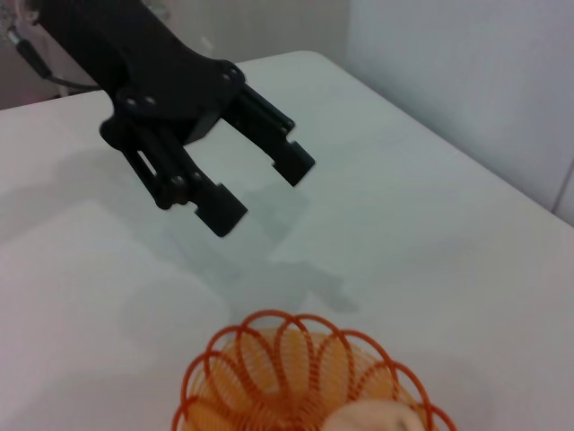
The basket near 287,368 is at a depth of 33.5 cm.
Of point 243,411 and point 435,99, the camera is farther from point 435,99.
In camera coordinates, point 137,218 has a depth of 49.3 cm.
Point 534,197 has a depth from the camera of 55.6 cm.
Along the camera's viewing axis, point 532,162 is 54.6 cm out.
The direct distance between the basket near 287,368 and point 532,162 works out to 35.3 cm.
